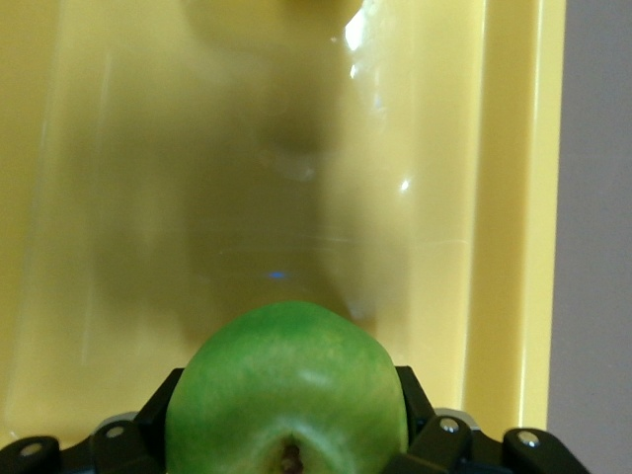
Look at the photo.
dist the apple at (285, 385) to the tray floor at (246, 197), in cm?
10.3

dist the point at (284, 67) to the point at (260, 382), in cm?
15.1

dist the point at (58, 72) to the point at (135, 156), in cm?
5.5

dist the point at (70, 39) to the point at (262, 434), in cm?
19.9

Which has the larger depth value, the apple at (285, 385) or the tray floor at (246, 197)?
tray floor

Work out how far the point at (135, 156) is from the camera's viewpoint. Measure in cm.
18.2

